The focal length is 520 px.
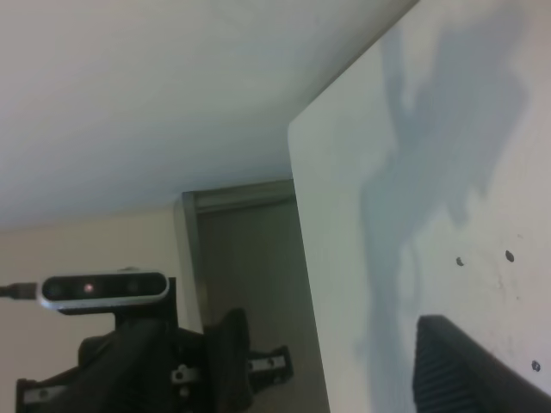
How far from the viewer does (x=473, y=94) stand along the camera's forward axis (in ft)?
1.122

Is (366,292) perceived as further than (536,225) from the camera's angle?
Yes

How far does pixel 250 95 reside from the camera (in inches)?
23.26

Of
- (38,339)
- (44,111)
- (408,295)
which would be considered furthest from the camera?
(38,339)

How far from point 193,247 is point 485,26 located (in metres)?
0.884

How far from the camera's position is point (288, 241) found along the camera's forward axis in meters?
1.203

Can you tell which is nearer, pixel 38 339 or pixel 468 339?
pixel 468 339

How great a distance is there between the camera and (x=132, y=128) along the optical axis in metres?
0.624

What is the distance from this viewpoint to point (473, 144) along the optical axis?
34.9 centimetres

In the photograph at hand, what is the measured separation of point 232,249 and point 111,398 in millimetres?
1082

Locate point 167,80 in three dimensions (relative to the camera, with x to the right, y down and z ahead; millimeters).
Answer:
(-105, -128, 516)

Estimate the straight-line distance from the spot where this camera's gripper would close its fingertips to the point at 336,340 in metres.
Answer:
0.580

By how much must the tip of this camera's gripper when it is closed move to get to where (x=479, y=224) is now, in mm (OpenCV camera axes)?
(135, -21, 233)

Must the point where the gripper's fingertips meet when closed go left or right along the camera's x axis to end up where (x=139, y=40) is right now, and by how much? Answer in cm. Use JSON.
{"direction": "left", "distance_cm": 11.4}

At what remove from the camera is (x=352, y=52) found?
525mm

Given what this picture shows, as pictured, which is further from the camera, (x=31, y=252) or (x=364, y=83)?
(x=31, y=252)

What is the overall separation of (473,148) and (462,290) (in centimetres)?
10.6

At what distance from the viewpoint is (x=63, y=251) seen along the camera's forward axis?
43.08 inches

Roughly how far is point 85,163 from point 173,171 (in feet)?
0.525

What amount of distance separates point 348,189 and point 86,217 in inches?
26.42

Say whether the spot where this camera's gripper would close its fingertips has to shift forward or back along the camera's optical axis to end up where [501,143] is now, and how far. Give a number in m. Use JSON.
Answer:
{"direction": "forward", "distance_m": 0.202}

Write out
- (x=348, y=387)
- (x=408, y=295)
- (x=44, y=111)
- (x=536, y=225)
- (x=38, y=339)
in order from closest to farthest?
(x=536, y=225) → (x=408, y=295) → (x=44, y=111) → (x=348, y=387) → (x=38, y=339)

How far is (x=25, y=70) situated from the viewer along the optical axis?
438 mm

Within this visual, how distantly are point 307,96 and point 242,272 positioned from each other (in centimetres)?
62.0

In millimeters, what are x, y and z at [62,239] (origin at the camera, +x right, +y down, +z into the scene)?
(-442, 62, 1095)

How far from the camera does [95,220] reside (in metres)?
1.110

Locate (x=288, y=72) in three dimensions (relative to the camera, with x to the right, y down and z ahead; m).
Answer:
(0.016, -0.145, 0.550)
